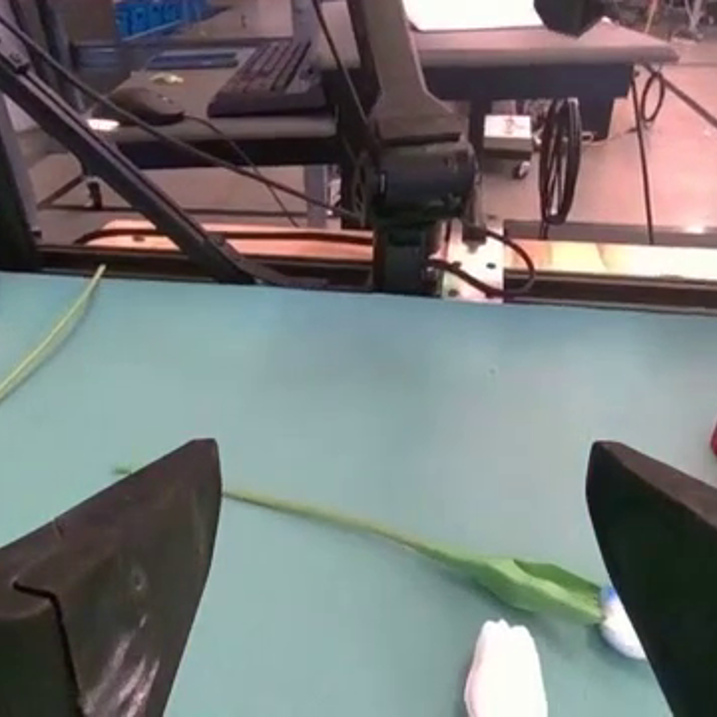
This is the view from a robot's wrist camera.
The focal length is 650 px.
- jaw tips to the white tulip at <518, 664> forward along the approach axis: 0.108 m.
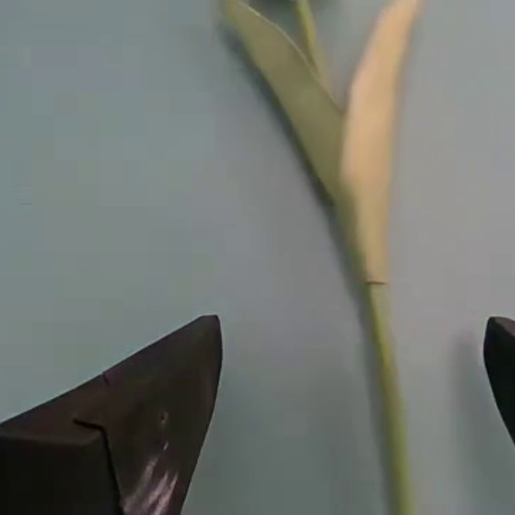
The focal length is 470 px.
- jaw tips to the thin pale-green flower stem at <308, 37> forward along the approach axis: 0.068 m.
